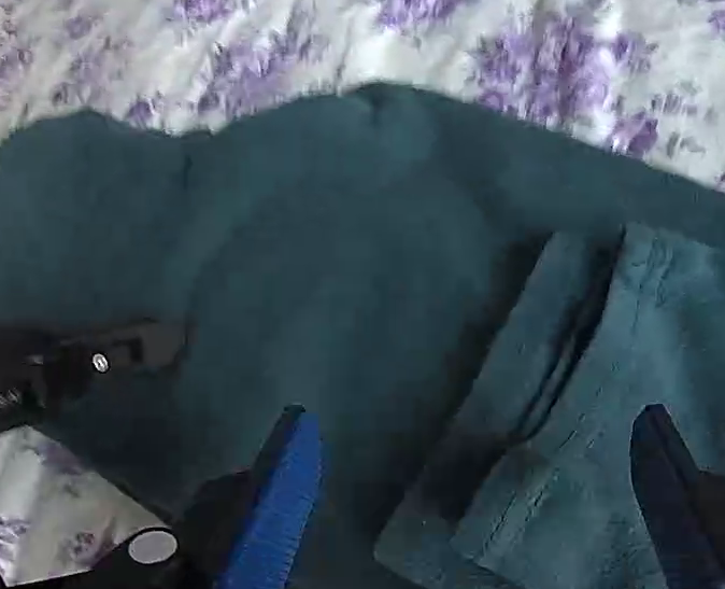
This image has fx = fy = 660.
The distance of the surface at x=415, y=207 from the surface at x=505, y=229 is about 1.5 inches.
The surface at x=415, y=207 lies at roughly 9.2 inches from the camera.
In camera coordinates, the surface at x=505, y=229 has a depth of 8.2 inches.
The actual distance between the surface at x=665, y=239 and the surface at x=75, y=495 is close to 9.4 inches.
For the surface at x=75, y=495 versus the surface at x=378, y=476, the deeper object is the surface at x=75, y=495.
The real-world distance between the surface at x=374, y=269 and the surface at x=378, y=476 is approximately 2.9 inches.
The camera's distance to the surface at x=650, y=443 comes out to 3.9 inches.
